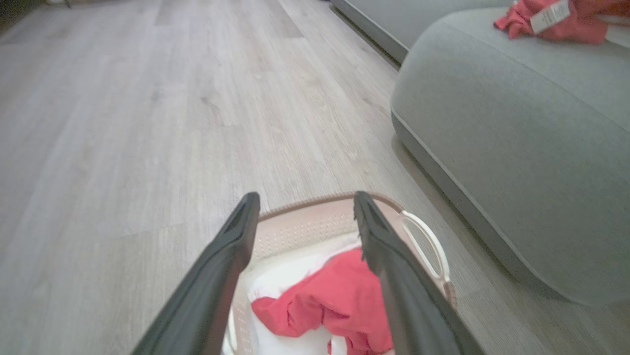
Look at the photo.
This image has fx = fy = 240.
> Now determine: pixel [318, 79] or pixel [269, 13], which is farther from the camera?
Looking at pixel [318, 79] and pixel [269, 13], the one further back is pixel [269, 13].
> Given pixel [158, 251] and pixel [121, 334], return the one closer to the camera.
In this photo, of pixel [158, 251] and pixel [121, 334], the one closer to the camera is pixel [121, 334].
> For the log: distance between pixel [84, 61] and pixel [205, 206]? Roughly is fine.
The 3D distance between pixel [84, 61] and pixel [205, 206] comes to 39 in.
> Please estimate how far pixel [121, 334] lies from pixel [269, 13]. Roughly is fine.
Pixel [121, 334] and pixel [269, 13] sit about 63 in from each other.
> Determine whether pixel [205, 206] is positioned at a distance of less than 53 in from the camera.
yes
> i need the depth for pixel [285, 39]
Roughly is fine.
Pixel [285, 39] has a depth from the camera of 47 in.
